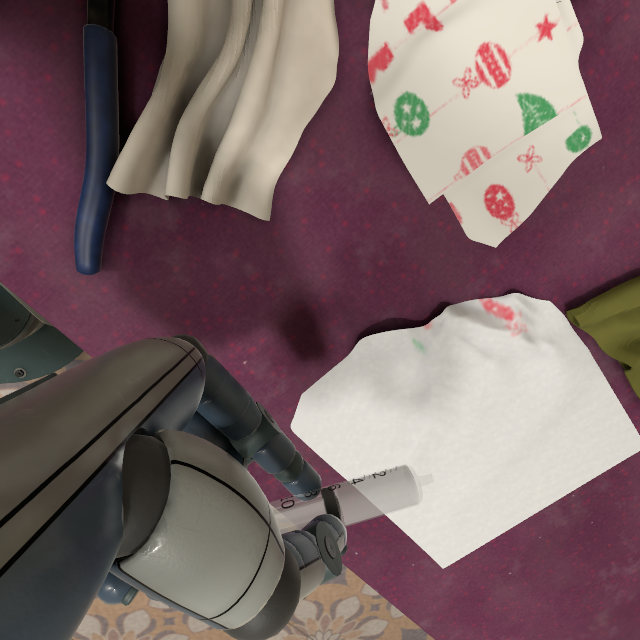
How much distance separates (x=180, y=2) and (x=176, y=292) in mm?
132

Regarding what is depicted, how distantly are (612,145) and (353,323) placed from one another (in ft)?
0.59

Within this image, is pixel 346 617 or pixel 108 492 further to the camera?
pixel 346 617

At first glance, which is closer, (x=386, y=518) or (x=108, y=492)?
(x=108, y=492)

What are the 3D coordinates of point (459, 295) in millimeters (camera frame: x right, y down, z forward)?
(86, -15, 241)

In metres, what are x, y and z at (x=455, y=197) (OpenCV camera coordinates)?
(0.077, -0.070, 0.222)

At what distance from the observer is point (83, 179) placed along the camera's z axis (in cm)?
18.6

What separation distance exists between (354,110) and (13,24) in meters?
0.16

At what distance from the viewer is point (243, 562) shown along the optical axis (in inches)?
3.20

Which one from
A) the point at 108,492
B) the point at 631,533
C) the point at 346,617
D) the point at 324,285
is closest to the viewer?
the point at 108,492

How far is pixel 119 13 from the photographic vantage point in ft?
0.58

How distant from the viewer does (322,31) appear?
0.608ft

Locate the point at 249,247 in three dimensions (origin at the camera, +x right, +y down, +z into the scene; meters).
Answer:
(-0.039, -0.040, 0.216)

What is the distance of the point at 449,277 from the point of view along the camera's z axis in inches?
9.32

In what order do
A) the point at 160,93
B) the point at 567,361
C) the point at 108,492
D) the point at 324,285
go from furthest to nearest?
the point at 567,361
the point at 324,285
the point at 160,93
the point at 108,492

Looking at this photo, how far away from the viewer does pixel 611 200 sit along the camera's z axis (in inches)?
9.26

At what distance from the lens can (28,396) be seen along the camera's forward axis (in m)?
0.07

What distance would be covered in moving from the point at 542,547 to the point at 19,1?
0.48m

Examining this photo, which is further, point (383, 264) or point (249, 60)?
point (383, 264)

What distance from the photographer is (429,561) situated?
30.7cm

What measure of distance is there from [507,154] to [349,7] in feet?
0.37

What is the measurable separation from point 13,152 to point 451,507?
34.6cm

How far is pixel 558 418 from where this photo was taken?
0.910 feet
